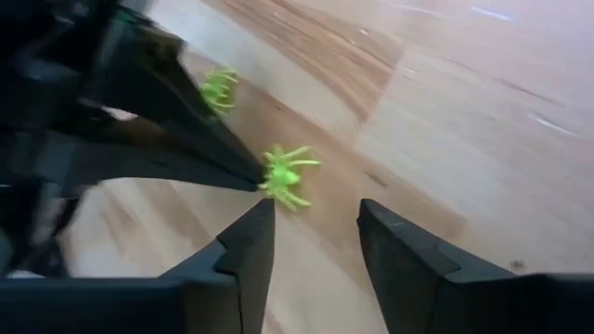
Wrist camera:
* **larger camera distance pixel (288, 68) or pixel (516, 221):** pixel (288, 68)
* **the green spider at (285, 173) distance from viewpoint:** 142 mm
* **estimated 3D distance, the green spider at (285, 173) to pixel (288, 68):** 52 mm
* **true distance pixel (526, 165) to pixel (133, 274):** 258 mm
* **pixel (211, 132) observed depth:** 130 mm
